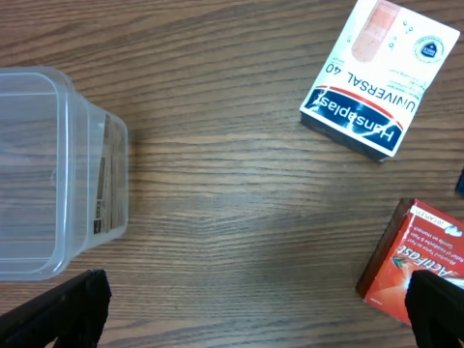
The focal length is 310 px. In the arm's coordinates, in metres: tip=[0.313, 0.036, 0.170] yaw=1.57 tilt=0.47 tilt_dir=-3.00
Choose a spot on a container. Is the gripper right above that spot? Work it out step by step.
Container: pixel (38, 144)
Going straight down, the gripper lands at: (269, 221)
Gap right in the picture ≈ -0.223 m
Gap up in the picture ≈ 0.070 m
Picture right, in the arm's axes = (cos(yaw), sin(yaw)) = (cos(1.57), sin(1.57)) = (0.001, 1.000)
Picture up, in the arm's axes = (-sin(yaw), cos(yaw)) = (-1.000, 0.001)
Move = gap right × picture right + gap up × picture up = -0.223 × (0.001, 1.000) + 0.070 × (-1.000, 0.001) = (-0.070, -0.223) m
Target = tip + move = (0.313, 0.036) + (-0.070, -0.223) = (0.243, -0.187) m
Distance to move = √((-0.070)² + (-0.223)²) = 0.234 m
Lined up (within 0.02 m)? 0.234 ≥ 0.02, so no
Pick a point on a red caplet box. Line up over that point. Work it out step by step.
Red caplet box: pixel (428, 242)
Going straight down, the gripper lands at: (269, 221)
Gap right in the picture ≈ 0.118 m
Gap up in the picture ≈ -0.010 m
Picture right, in the arm's axes = (cos(yaw), sin(yaw)) = (cos(1.57), sin(1.57)) = (0.001, 1.000)
Picture up, in the arm's axes = (-sin(yaw), cos(yaw)) = (-1.000, 0.001)
Move = gap right × picture right + gap up × picture up = 0.118 × (0.001, 1.000) + (-0.010) × (-1.000, 0.001) = (0.010, 0.118) m
Target = tip + move = (0.313, 0.036) + (0.010, 0.118) = (0.323, 0.154) m
Distance to move = √(0.010² + 0.118²) = 0.118 m
Lined up before moving (within 0.02 m)? 0.118 ≥ 0.02, so no
